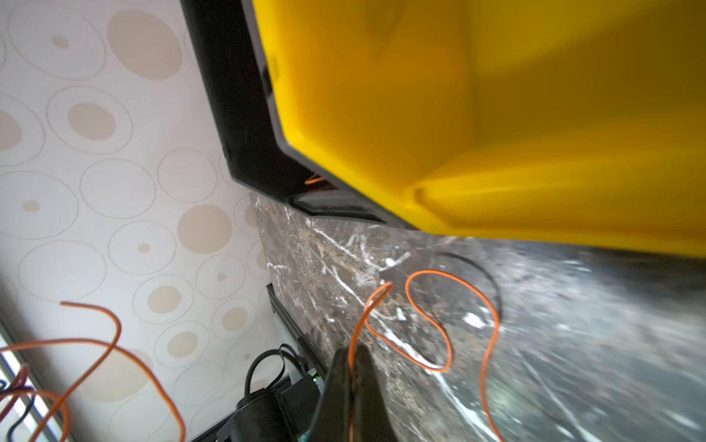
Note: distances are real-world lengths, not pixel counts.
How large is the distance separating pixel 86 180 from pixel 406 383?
23.34 inches

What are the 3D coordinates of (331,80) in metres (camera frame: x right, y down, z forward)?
(-0.005, -0.033, 0.063)

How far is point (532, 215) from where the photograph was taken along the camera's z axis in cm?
6.0

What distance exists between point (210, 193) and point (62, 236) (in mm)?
236

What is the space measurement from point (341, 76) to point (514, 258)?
0.318ft

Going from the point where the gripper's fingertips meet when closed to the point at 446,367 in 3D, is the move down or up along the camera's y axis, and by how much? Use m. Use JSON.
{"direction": "down", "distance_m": 0.038}

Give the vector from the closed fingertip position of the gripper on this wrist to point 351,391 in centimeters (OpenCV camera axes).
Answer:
(0.1, -0.1, -1.9)

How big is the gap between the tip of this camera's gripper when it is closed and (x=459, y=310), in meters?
0.07

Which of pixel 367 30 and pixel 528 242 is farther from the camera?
pixel 528 242

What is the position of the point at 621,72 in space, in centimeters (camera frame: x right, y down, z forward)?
(7.1, -3.7, 6.5)

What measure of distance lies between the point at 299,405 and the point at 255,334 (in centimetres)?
34.7

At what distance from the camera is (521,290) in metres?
0.11

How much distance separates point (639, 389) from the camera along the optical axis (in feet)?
0.27

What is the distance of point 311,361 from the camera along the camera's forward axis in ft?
1.37

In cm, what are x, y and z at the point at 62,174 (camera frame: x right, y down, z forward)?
(-49.1, -7.1, 41.6)

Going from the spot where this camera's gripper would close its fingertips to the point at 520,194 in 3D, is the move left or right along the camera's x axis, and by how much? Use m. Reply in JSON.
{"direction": "right", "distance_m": 0.040}

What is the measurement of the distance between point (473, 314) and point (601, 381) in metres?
0.05

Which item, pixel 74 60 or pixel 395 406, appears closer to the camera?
pixel 395 406

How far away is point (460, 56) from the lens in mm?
90

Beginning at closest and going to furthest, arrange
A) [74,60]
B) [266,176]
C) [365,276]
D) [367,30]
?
1. [367,30]
2. [266,176]
3. [365,276]
4. [74,60]

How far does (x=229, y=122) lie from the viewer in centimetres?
15.9

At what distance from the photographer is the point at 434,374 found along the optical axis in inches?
6.72

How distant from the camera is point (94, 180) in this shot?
439mm

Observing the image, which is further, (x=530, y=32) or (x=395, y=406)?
(x=395, y=406)

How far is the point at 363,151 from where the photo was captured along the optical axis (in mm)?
70

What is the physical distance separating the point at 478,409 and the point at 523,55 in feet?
0.56

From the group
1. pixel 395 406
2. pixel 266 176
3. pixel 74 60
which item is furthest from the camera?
pixel 74 60
